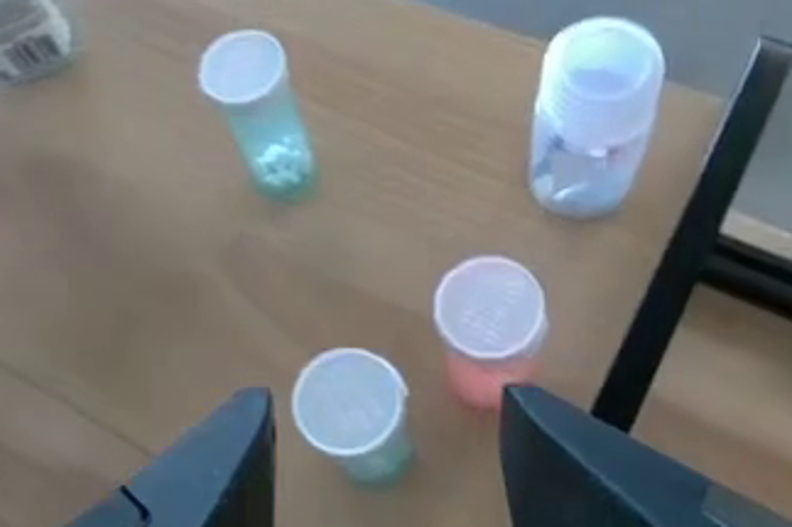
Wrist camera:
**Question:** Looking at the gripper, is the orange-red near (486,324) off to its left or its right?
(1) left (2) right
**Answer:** (2) right

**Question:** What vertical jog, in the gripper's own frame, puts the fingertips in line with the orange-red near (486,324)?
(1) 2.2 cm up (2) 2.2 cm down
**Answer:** (2) 2.2 cm down

